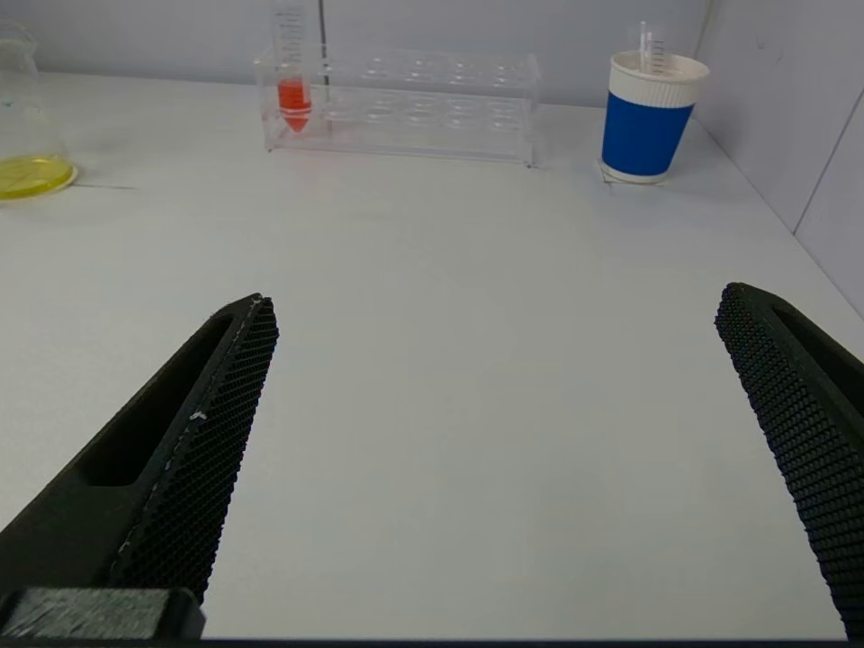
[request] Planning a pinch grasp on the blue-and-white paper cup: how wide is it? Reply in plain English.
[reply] The physical width of the blue-and-white paper cup comes out to 63 millimetres.
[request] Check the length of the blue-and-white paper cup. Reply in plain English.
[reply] The longest measurement of the blue-and-white paper cup is around 90 millimetres.
